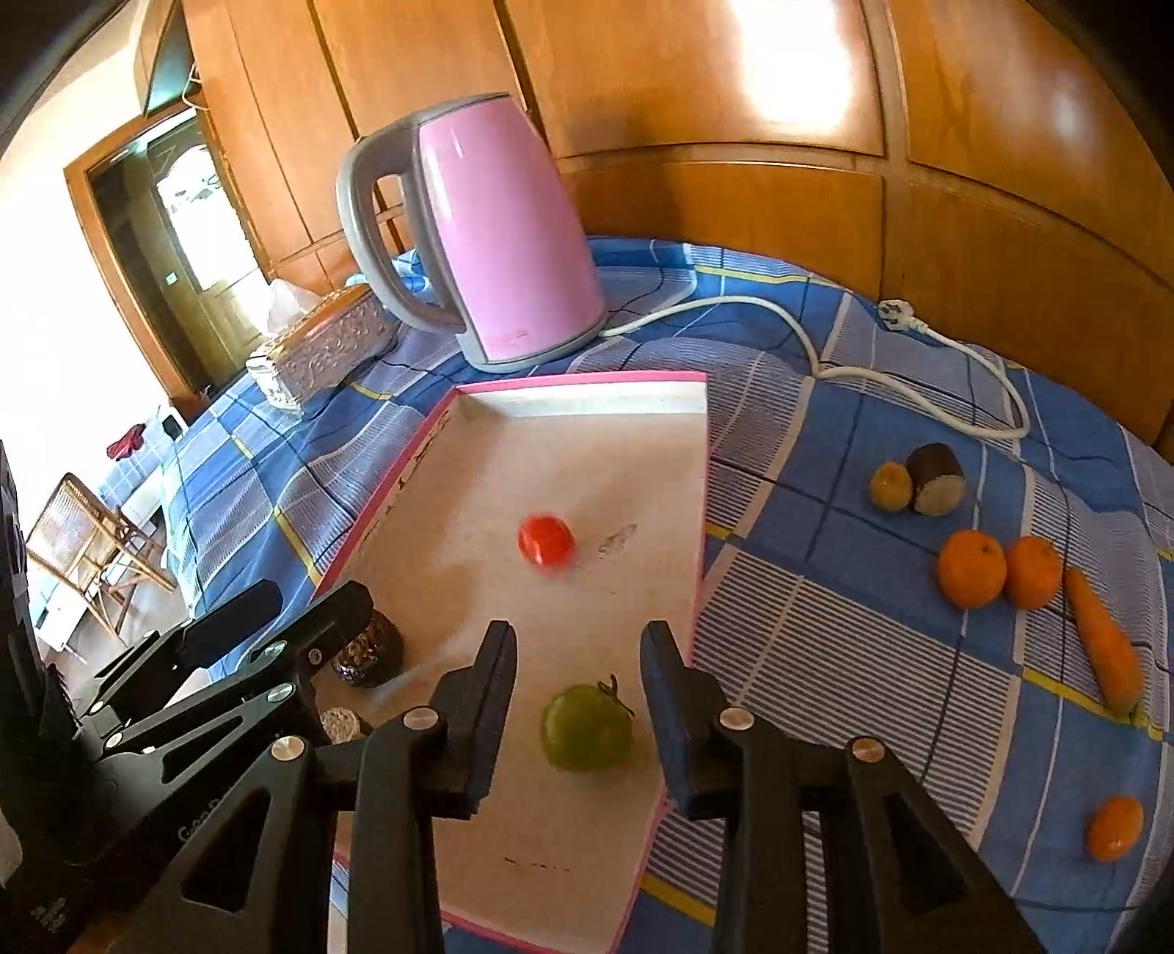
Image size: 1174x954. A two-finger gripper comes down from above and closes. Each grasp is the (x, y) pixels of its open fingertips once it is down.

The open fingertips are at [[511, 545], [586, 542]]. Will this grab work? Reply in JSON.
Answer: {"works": true}

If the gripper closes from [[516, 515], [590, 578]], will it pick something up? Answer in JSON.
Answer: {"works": true}

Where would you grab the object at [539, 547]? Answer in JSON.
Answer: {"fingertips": [[505, 561], [592, 531]]}

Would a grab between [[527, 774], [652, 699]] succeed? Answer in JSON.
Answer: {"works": true}

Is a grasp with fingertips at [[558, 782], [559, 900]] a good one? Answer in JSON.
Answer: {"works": false, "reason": "finger_hits_object"}

